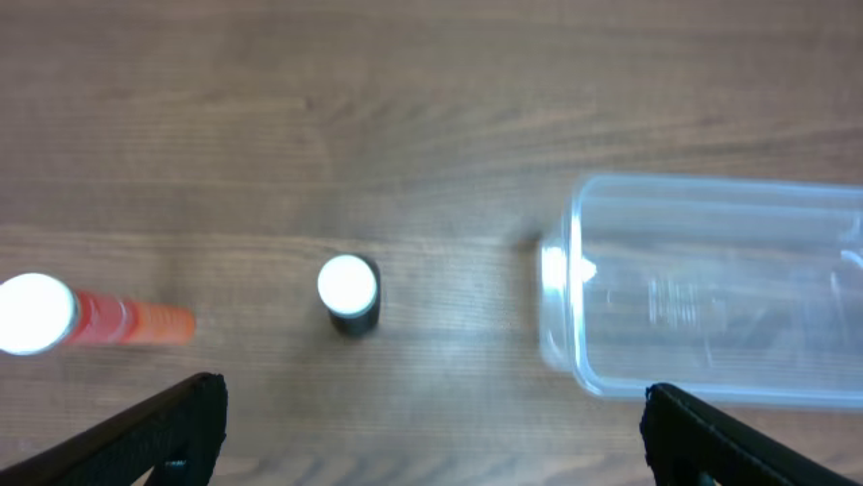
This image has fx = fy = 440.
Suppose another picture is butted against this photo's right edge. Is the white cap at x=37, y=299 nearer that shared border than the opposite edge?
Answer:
no
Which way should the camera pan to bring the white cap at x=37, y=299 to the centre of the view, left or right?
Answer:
left
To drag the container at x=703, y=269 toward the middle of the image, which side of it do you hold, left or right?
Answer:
left
